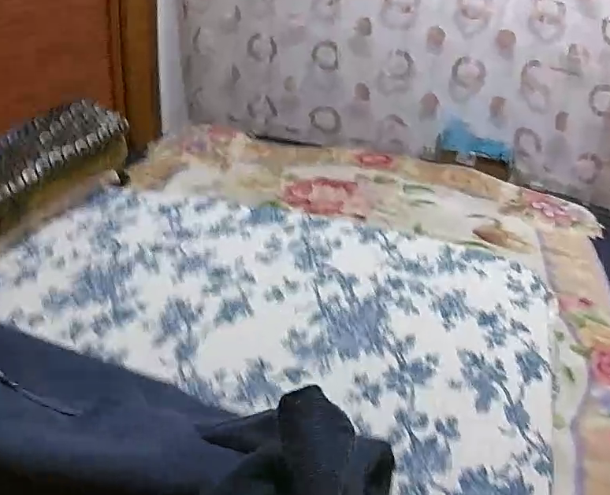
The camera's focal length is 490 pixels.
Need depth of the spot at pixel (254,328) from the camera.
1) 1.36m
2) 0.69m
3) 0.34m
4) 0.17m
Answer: 3) 0.34m
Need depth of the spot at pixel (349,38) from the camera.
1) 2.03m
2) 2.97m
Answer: 1) 2.03m
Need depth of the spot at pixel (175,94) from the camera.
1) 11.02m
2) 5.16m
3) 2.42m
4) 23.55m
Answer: 3) 2.42m
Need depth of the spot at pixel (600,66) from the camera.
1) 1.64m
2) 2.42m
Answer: 1) 1.64m
